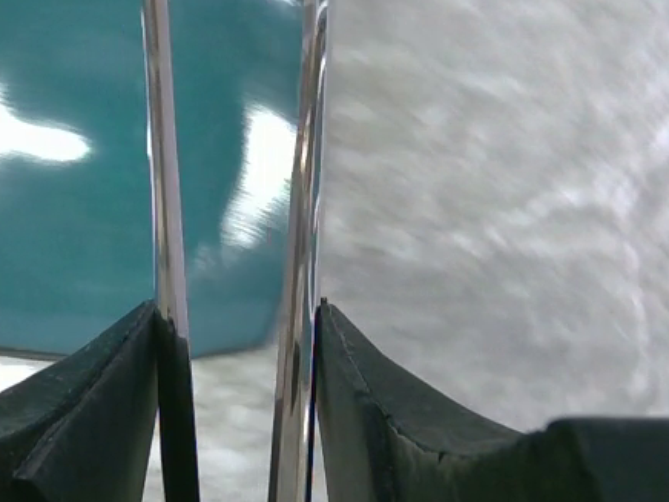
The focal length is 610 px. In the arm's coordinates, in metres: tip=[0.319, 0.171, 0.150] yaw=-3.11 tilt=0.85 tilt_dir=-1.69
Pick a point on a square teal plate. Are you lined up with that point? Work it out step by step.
Square teal plate: at (17, 180)
Spot straight below the gripper: (202, 271)
Error right in the picture ~ -0.080 m
Error up in the picture ~ 0.041 m
Picture right, in the arm's axes = (cos(yaw), sin(yaw)) = (cos(-3.11), sin(-3.11)) = (-1.000, -0.032)
Picture up, in the arm's axes = (-sin(yaw), cos(yaw)) = (0.032, -1.000)
Move = error right * picture right + error up * picture up = -0.080 * (-1.000, -0.032) + 0.041 * (0.032, -1.000) = (0.081, -0.038) m
Target = tip + move = (0.319, 0.171) + (0.081, -0.038) = (0.400, 0.133) m
Length of the move = sqrt(0.081**2 + (-0.038)**2) = 0.089 m
Lined up (within 0.02 m)? 0.089 >= 0.02, so no
